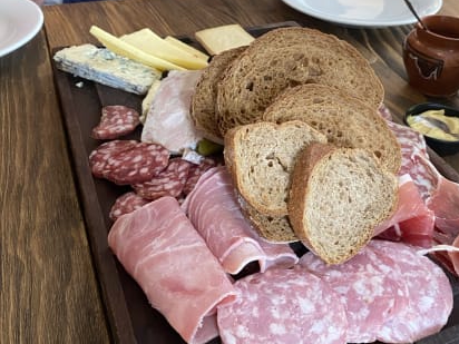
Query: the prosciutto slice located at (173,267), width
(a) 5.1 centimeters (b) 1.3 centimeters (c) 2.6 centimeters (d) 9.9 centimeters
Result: (a) 5.1 centimeters
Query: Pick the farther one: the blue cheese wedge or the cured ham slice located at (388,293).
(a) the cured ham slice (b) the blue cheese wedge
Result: (b) the blue cheese wedge
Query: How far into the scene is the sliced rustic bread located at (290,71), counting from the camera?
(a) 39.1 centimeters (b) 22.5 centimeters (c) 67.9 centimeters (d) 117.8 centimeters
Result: (c) 67.9 centimeters
